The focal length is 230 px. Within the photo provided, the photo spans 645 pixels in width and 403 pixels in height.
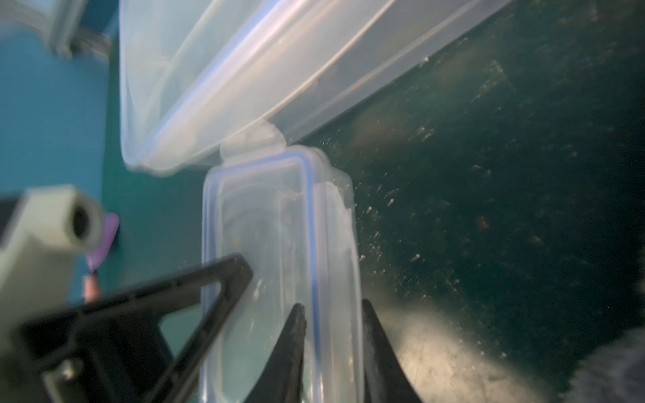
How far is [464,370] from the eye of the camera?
10.8cm

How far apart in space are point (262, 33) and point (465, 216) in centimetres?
11.5

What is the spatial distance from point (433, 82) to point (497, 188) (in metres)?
0.063

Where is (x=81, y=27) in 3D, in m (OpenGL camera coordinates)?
(-0.507, 0.316, -0.472)

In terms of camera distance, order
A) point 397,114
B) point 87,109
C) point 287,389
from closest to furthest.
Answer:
point 287,389 < point 397,114 < point 87,109

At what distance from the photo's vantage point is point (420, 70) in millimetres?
131

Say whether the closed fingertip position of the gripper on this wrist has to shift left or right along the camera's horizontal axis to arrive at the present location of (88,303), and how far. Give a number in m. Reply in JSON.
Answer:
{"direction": "left", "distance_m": 0.104}

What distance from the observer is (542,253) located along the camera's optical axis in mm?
96

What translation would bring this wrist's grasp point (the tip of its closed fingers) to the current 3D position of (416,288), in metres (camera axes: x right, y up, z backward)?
(0.046, 0.001, -0.028)

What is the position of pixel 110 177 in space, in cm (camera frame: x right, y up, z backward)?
(-43.2, 2.2, -45.7)

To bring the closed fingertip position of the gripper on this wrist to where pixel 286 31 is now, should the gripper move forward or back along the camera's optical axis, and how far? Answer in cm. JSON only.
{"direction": "back", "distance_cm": 2.6}

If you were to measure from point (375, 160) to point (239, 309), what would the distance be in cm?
11.8

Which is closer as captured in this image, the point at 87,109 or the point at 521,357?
the point at 521,357

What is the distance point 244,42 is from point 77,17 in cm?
62.4

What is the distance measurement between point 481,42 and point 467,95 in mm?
25

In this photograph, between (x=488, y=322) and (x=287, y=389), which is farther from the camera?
(x=488, y=322)

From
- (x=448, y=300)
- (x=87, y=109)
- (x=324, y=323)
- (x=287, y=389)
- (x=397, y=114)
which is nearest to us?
(x=287, y=389)

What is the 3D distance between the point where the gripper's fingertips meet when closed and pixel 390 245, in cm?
5.6

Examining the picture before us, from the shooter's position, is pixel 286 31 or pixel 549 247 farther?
pixel 549 247

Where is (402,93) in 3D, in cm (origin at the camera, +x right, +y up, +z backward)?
(4.8, 5.4, -13.6)

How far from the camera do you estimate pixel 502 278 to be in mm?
103

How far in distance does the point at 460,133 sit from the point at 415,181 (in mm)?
32

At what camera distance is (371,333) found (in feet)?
0.218

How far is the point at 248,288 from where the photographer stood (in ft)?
0.437

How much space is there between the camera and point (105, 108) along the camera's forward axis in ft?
1.708

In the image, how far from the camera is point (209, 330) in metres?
0.116

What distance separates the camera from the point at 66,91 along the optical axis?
480mm
